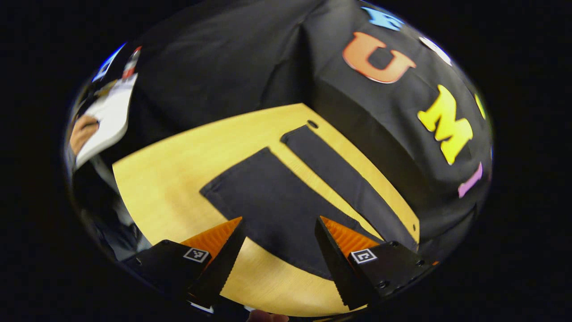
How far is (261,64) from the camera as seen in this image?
547 mm

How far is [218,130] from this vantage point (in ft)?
0.893

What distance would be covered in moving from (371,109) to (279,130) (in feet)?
1.535

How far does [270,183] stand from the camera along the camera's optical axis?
265mm

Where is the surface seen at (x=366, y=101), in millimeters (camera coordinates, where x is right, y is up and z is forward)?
(367, 318, 520)

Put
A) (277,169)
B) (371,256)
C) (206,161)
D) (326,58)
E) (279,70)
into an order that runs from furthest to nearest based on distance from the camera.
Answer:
(279,70)
(326,58)
(277,169)
(206,161)
(371,256)

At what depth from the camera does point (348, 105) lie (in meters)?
0.575

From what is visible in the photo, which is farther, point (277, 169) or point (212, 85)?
point (212, 85)

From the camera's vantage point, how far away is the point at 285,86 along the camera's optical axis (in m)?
0.669

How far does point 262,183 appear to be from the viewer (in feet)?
0.841

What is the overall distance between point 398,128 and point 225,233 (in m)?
0.740

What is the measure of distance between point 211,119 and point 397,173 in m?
1.086

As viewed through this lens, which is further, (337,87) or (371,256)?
(337,87)

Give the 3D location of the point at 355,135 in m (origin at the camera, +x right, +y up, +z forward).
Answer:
(0.348, 0.158, 0.645)

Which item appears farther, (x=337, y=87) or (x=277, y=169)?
(x=337, y=87)

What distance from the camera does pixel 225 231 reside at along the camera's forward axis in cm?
10.5

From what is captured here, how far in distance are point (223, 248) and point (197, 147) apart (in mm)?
211

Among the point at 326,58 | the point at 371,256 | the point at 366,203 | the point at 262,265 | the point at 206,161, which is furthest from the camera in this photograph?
the point at 326,58

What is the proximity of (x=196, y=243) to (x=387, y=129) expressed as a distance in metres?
0.748

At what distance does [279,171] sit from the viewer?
293mm

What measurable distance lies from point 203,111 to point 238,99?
0.206m

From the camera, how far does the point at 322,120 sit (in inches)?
24.96

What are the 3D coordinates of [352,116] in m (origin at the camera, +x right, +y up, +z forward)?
(0.320, 0.254, 0.595)
